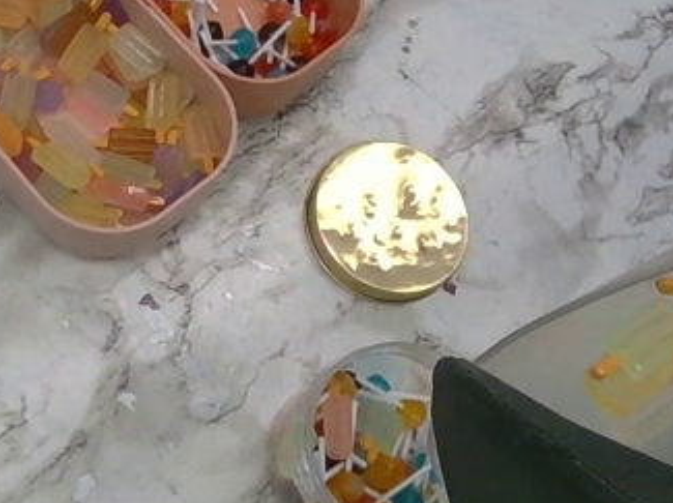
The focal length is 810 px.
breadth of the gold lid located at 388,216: 84 mm.
